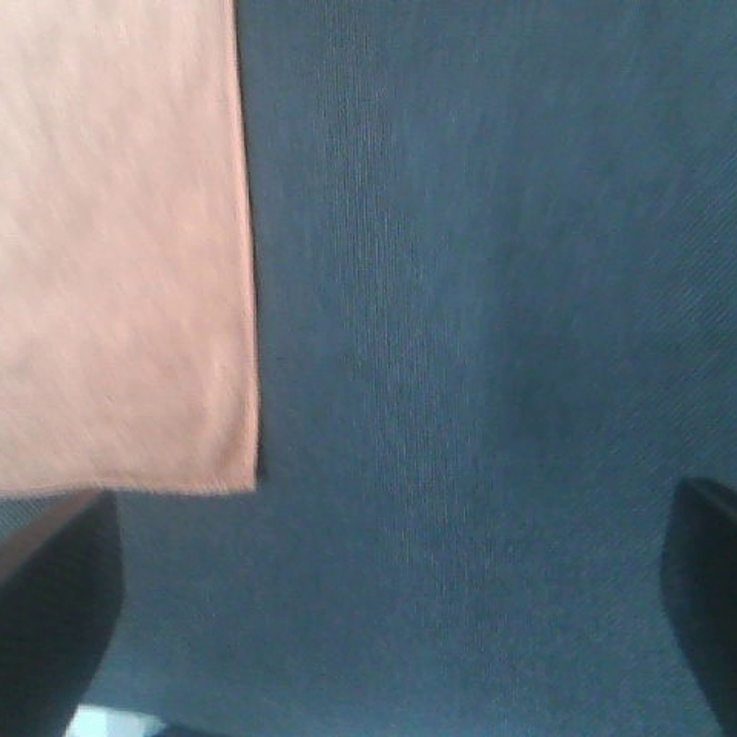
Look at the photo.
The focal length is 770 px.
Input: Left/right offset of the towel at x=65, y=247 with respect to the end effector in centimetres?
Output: I'd say 12.3 centimeters left.
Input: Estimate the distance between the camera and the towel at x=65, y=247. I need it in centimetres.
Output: It's about 30.5 centimeters away.
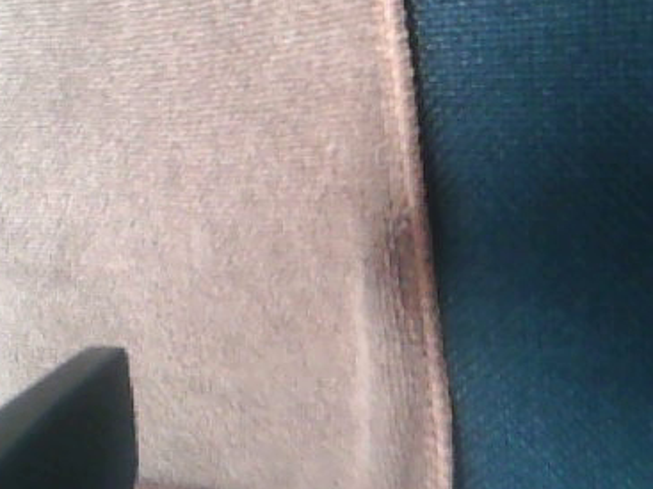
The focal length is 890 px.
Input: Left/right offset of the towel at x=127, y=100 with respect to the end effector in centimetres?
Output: I'd say 5.8 centimeters left.
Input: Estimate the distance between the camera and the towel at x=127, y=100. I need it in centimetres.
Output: It's about 17.4 centimeters away.
